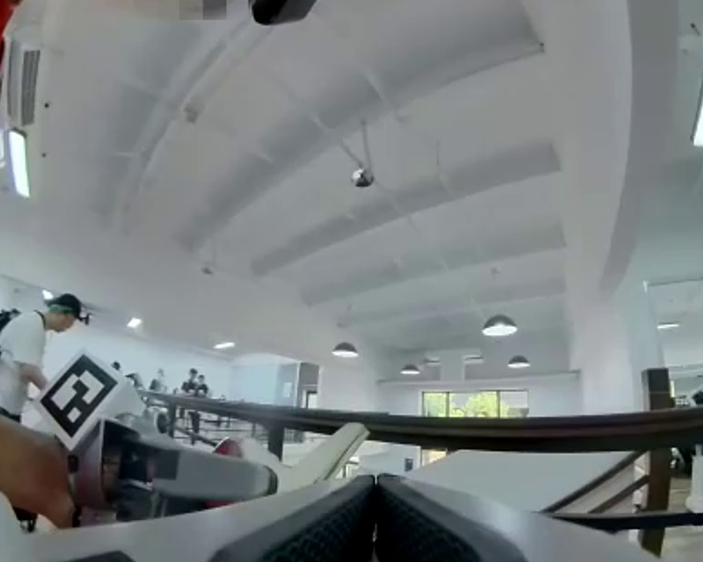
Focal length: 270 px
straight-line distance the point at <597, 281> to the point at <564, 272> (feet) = 8.0
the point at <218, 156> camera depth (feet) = 10.1
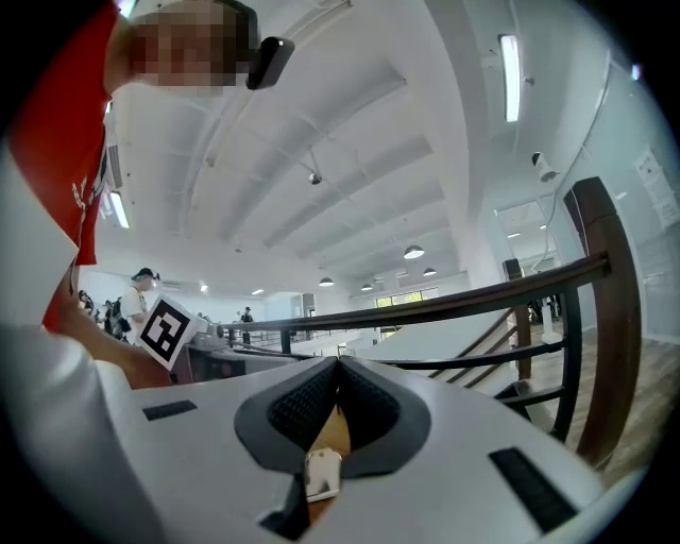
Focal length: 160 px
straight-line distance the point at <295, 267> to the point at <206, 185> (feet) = 12.3
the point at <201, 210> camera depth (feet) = 9.5
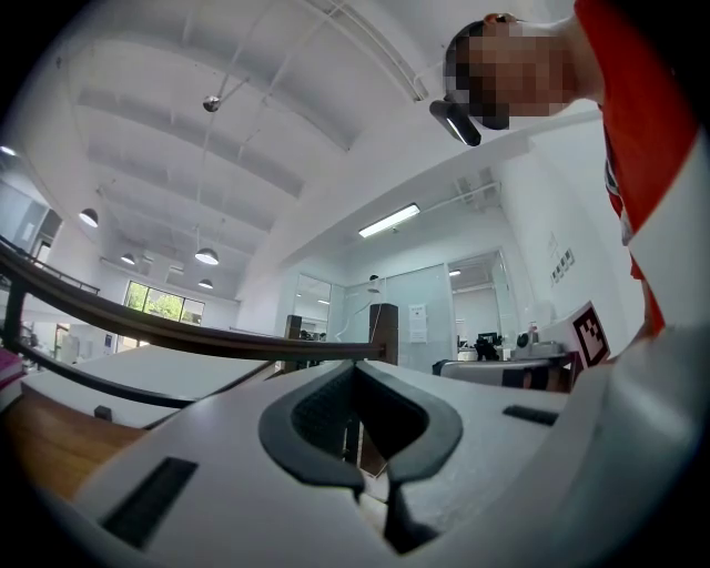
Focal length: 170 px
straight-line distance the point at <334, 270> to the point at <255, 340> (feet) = 13.3
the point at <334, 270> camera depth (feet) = 14.8
